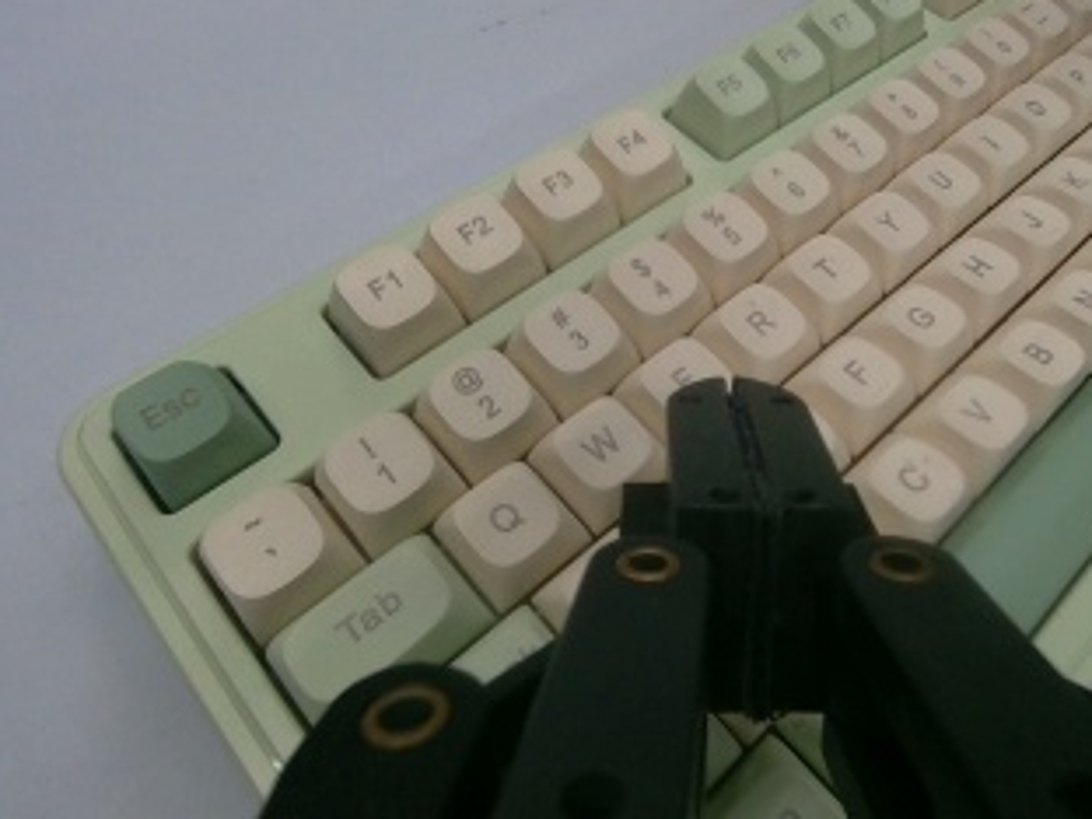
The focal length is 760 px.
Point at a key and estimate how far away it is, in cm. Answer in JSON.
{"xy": [278, 558], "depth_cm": 10.7}
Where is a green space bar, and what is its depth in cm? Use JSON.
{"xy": [1037, 526], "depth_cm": 12.0}
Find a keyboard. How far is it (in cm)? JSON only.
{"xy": [988, 211], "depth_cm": 16.5}
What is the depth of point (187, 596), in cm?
11.1
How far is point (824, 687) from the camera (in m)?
0.07
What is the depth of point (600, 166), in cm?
15.2
